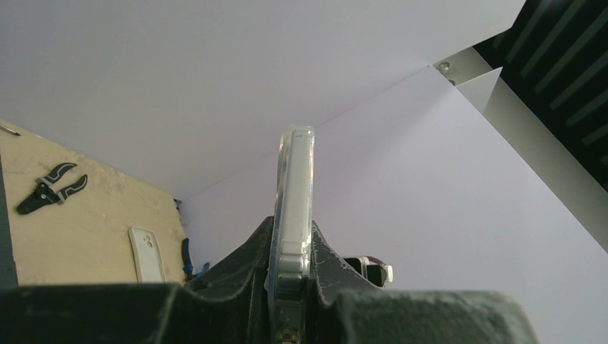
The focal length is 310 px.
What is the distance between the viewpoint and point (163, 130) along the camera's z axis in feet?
2.315

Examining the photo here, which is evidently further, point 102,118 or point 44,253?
point 102,118

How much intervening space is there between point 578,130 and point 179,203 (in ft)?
8.317

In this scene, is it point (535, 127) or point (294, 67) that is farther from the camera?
point (535, 127)

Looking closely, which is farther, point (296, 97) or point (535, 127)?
point (535, 127)

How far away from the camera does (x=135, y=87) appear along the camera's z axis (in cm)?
58.4

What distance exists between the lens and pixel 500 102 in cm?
246.3

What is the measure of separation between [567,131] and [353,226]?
2.186 meters

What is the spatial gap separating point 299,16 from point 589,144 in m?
2.395

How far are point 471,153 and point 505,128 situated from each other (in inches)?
74.76

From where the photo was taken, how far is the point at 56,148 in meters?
0.596

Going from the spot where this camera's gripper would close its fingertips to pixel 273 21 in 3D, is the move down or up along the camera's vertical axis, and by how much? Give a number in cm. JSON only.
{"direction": "up", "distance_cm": 32.4}

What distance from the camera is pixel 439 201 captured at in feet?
2.715

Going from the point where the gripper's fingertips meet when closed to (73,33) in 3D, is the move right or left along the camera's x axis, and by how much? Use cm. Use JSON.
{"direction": "left", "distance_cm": 34.9}

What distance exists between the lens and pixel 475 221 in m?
0.790

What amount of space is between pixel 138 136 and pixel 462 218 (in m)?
0.817

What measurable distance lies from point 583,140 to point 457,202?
195.8 cm

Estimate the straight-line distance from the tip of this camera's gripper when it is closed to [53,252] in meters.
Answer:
0.529

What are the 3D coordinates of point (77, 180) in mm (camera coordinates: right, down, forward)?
(-456, 13, 601)

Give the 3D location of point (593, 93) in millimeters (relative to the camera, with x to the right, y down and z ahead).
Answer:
(1742, -496, 1865)

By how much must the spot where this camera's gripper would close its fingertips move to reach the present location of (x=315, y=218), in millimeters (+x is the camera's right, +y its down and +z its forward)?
(28, 104, 744)

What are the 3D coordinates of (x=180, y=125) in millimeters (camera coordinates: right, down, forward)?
(-301, -116, 719)

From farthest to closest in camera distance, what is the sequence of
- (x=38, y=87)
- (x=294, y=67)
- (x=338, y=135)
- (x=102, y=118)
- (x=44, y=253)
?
(x=338, y=135) → (x=294, y=67) → (x=102, y=118) → (x=38, y=87) → (x=44, y=253)

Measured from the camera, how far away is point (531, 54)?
2.125 meters

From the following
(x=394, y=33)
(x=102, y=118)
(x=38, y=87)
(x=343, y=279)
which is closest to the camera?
(x=343, y=279)

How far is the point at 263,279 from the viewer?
87 mm

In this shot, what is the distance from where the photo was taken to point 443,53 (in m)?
0.959
